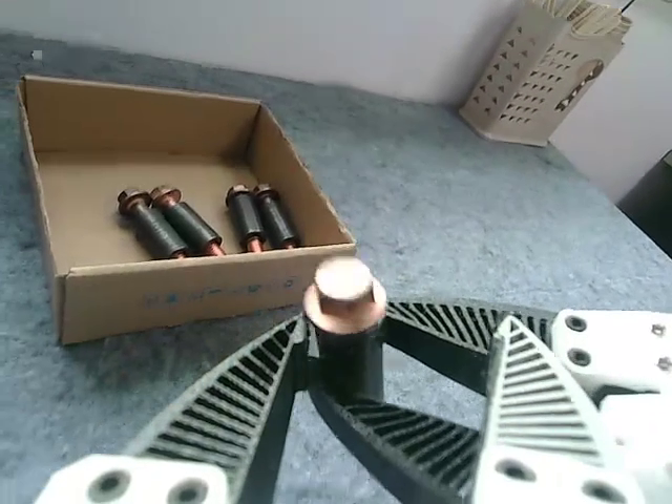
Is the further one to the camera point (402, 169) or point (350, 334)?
point (402, 169)

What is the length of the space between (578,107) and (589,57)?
22.7 cm

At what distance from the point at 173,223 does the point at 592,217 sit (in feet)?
1.68

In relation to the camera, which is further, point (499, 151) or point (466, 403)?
point (499, 151)

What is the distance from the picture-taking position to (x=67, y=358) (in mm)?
219

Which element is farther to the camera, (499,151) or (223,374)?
(499,151)

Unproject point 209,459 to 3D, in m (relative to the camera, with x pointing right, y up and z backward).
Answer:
(-0.022, -0.035, -0.081)

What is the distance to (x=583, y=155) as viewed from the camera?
0.94 meters

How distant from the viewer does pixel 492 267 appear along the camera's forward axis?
1.362 feet

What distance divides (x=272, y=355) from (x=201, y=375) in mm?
142

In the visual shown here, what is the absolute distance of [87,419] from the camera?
204 millimetres

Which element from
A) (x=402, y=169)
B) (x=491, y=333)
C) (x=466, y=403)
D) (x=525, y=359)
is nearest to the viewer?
(x=525, y=359)

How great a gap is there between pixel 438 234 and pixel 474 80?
328 millimetres

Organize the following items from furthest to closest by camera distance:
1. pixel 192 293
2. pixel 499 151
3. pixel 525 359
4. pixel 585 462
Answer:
pixel 499 151, pixel 192 293, pixel 525 359, pixel 585 462

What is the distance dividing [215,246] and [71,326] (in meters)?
0.09

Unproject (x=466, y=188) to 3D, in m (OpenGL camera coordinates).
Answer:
(0.138, 0.068, -0.502)

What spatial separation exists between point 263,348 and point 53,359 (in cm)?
15.3

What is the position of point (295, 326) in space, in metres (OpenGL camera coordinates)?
(-0.011, -0.020, -0.128)

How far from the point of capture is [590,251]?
51.6 cm

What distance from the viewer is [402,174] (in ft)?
1.53

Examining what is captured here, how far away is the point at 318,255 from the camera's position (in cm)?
26.2

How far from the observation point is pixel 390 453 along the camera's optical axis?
109mm

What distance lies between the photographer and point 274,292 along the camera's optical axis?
0.27 meters
